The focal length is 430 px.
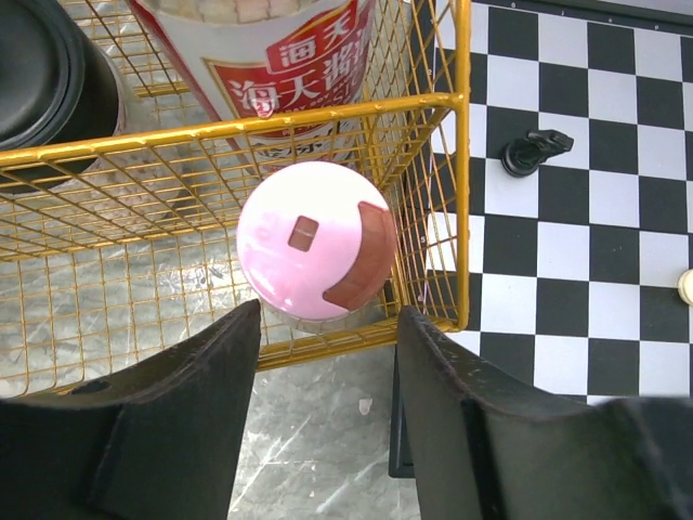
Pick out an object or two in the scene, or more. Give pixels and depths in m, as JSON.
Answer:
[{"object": "pink-lidded jar", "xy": [313, 238], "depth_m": 0.125}, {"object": "basket", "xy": [325, 114], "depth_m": 0.121}, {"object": "red-labelled sauce bottle", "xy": [271, 54], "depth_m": 0.101}, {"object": "black-lidded container", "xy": [42, 65], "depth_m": 0.121}]

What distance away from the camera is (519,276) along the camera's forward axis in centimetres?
26.2

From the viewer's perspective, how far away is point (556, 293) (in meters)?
0.264

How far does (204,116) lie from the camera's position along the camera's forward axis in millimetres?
265

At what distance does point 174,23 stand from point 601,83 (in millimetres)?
292

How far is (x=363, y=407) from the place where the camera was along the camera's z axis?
264mm

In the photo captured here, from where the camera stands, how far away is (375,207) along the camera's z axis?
0.129m

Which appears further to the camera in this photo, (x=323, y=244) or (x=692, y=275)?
(x=692, y=275)

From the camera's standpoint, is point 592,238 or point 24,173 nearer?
point 24,173

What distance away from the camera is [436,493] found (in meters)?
0.084

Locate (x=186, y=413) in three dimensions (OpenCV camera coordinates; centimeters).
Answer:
(-3.1, 2.9, 8.1)

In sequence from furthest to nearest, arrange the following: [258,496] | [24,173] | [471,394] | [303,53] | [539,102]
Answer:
[539,102] > [258,496] > [24,173] > [303,53] > [471,394]

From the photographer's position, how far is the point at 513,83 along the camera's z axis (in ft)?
0.903

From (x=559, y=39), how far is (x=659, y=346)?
0.213 m

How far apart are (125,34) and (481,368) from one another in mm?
292

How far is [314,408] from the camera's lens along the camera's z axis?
0.856 ft

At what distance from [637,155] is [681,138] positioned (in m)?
0.037

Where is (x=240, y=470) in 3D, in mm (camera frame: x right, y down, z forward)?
(-63, 125, 253)
